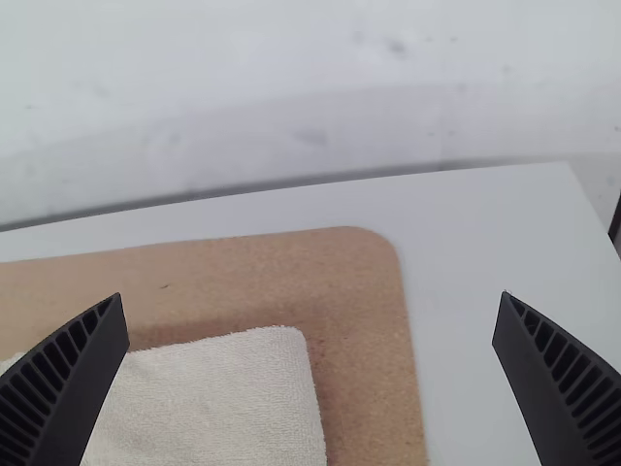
### Could you estimate how far pixel x=151, y=373 is from the camera? [cm]
The camera is 29.8 cm from pixel x=151, y=373.

### What distance separates pixel x=29, y=348 from the camera? [cm]
It's about 37.0 cm away.

### I need to know which is nearer the camera, pixel x=412, y=355 or pixel x=539, y=30.
Pixel x=412, y=355 is in front.

